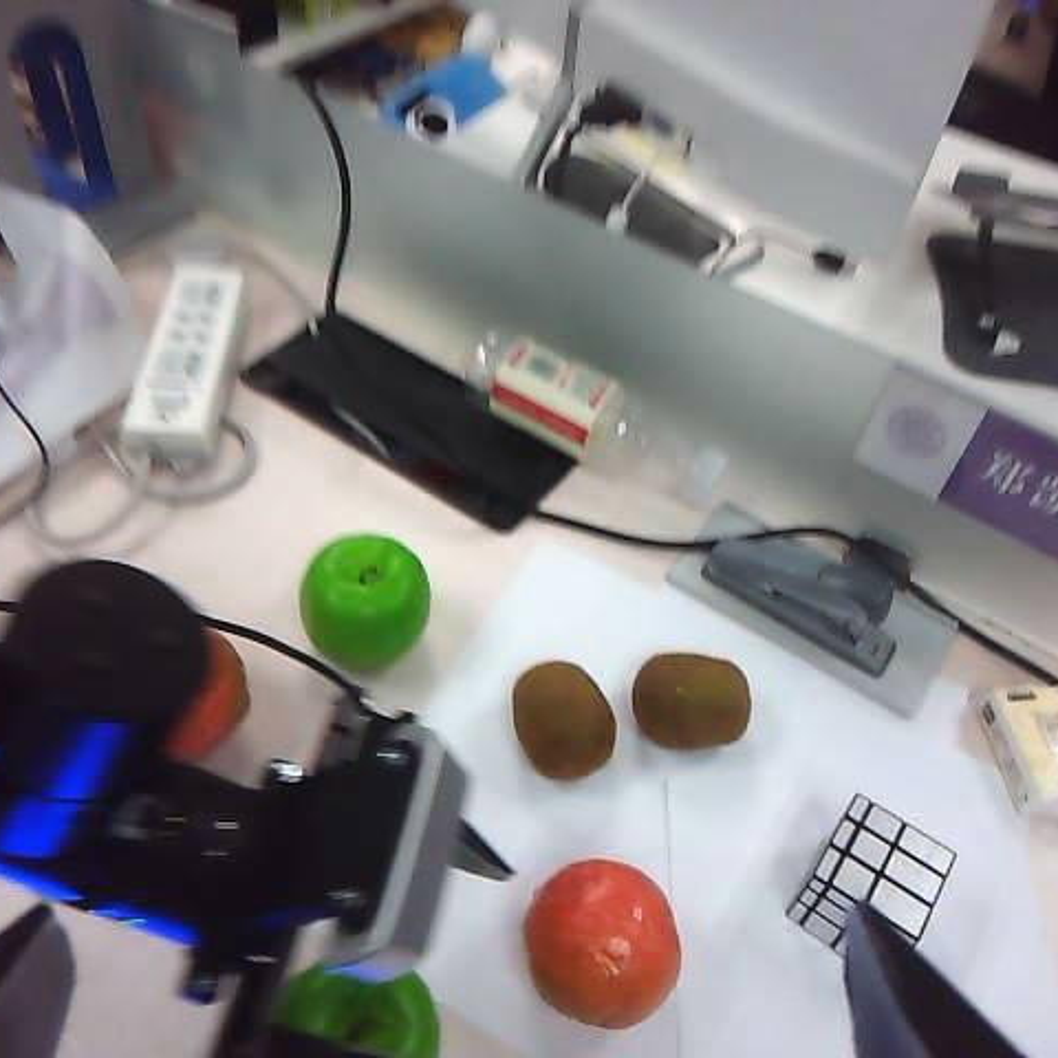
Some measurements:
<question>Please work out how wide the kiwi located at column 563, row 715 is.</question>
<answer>I'd say 5.5 cm.</answer>
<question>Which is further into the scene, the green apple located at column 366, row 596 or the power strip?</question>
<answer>The power strip lies farther out.</answer>
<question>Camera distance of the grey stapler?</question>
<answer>About 64.6 cm from the camera.</answer>
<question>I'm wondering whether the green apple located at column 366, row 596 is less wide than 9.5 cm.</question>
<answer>Yes.</answer>
